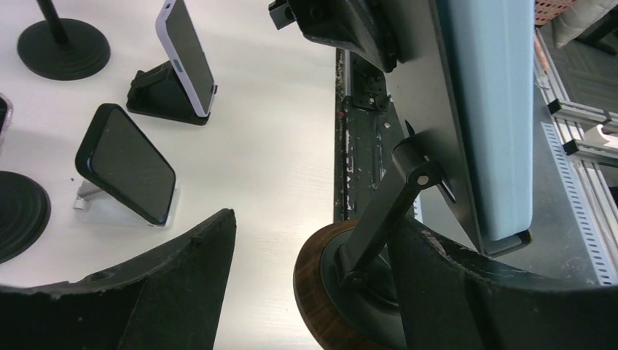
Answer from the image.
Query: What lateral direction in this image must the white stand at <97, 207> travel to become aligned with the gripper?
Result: right
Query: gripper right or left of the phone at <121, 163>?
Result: right
